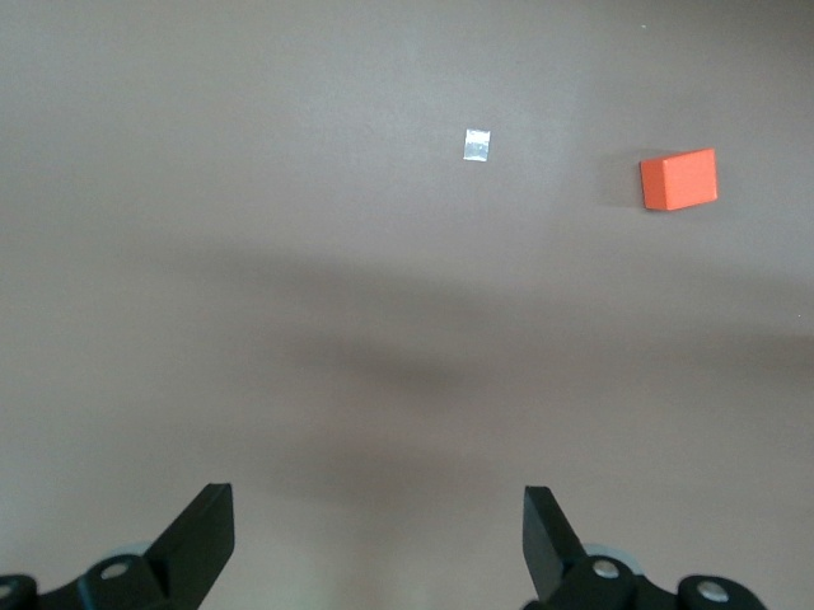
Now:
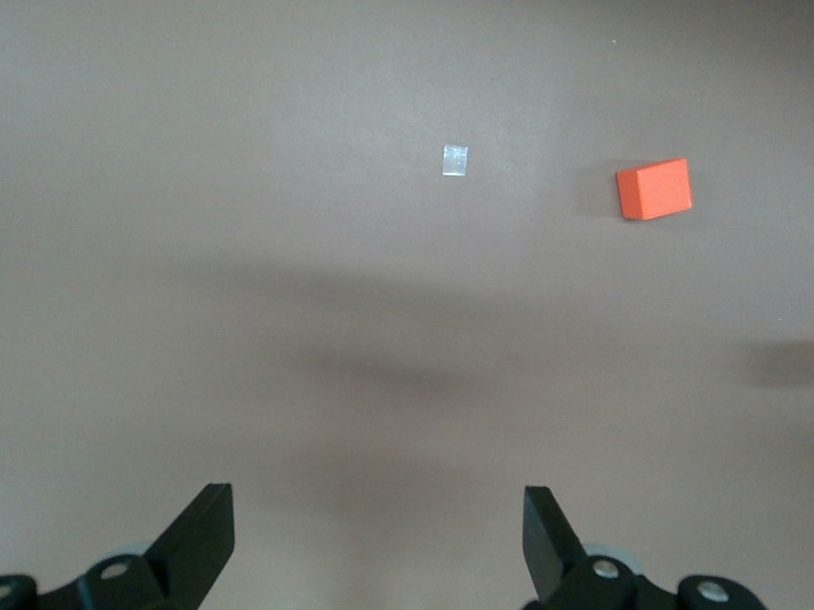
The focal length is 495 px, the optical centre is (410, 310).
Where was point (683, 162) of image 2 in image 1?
[710, 152]
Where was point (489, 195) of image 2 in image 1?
[510, 181]
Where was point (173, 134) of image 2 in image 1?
[189, 110]
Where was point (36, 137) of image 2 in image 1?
[48, 110]
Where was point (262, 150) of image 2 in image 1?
[280, 129]
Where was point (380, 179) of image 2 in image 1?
[400, 162]
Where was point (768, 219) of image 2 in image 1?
[793, 213]
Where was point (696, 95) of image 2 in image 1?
[725, 85]
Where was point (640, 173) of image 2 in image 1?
[666, 163]
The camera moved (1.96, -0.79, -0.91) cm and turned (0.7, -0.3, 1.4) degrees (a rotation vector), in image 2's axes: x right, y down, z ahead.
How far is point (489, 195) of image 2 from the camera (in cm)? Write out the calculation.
Match in image 1: (510, 181)
Lens distortion: small
With the camera's turn undone = (510, 181) rotated by (-0.7, 0.3, -1.4) degrees = (509, 185)
Parallax in x = 509 − 489 = 20 px
Pixels from centre = 509 − 410 = 99 px
Depth = (focal length × move right − pixels from centre × move ahead) ÷ parallax = (495 × 1.96 − 99 × (-0.91)) ÷ 20 = (970.2 − (-90.09)) ÷ 20 = 1060.29 ÷ 20 = 53.0 cm
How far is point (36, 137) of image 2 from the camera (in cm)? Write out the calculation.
Match in image 1: (48, 110)
Lens distortion: small
With the camera's turn undone = (48, 110) rotated by (-0.7, 0.3, -1.4) degrees = (49, 127)
Parallax in x = 49 − 36 = 13 px
Pixels from centre = 49 − 410 = -361 px
Depth = (focal length × move right − pixels from centre × move ahead) ÷ parallax = (495 × 1.96 − (-361) × (-0.91)) ÷ 13 = (970.2 − 328.51) ÷ 13 = 641.69 ÷ 13 = 49.4 cm
